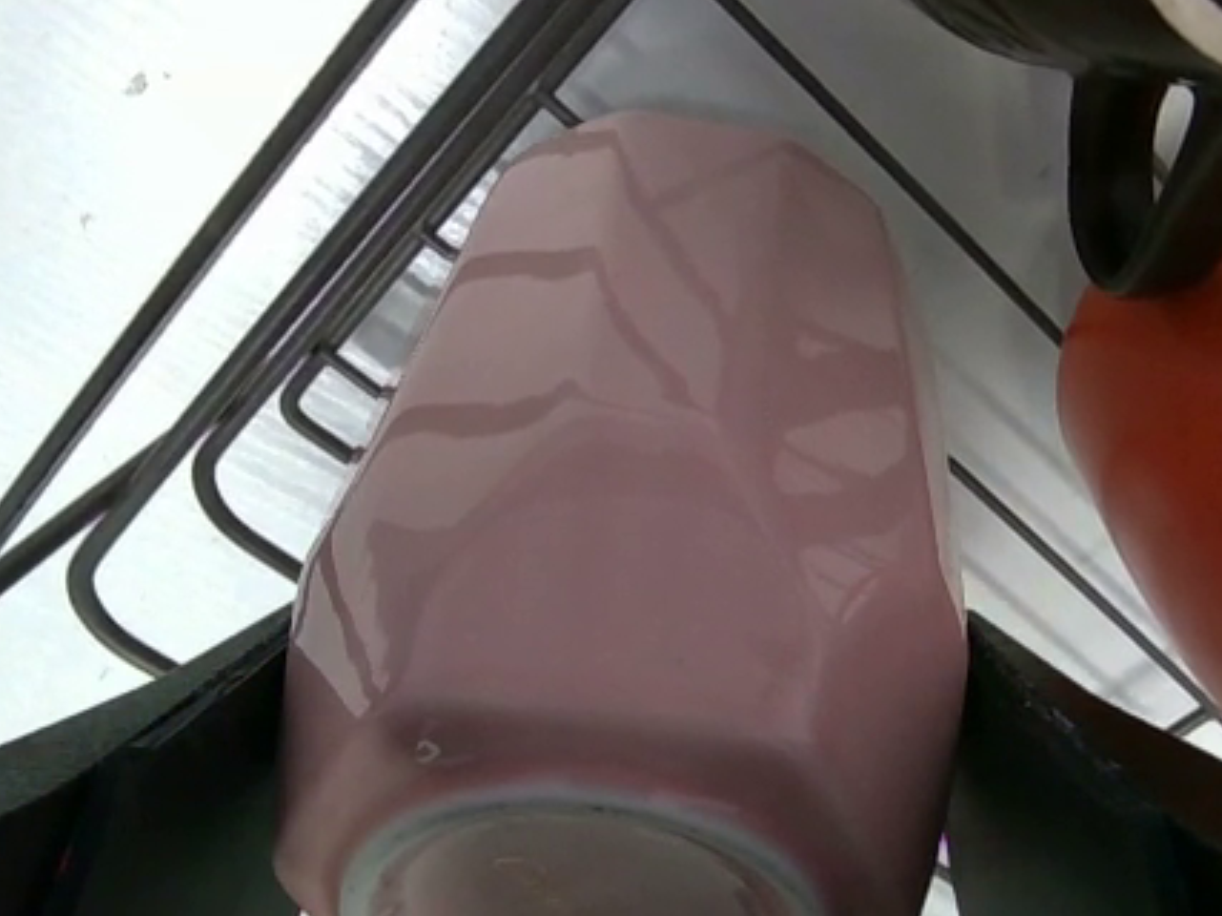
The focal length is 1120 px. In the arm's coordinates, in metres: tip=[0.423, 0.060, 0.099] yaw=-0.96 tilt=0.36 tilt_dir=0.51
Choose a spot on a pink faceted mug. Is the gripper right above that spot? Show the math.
Pink faceted mug: pixel (625, 671)
Spot straight below the gripper: (638, 626)
Error right in the image: about 0.000 m
Error up in the image: about 0.028 m (measured in the arm's xy plane; from this camera angle, the point appears below the landing spot)
Image right, in the arm's axes = (cos(yaw), sin(yaw)) = (cos(-0.96), sin(-0.96)) = (0.574, -0.819)
Image up, in the arm's axes = (-sin(yaw), cos(yaw)) = (0.819, 0.574)
Move = error right * image right + error up * image up = 0.000 * (0.574, -0.819) + 0.028 * (0.819, 0.574) = (0.023, 0.016) m
New position = tip + move = (0.423, 0.060) + (0.023, 0.016) = (0.446, 0.076) m
Distance to move = sqrt(0.023^2 + 0.016^2) = 0.028 m
Lined up (within 0.02 m)? 0.028 >= 0.02, so no
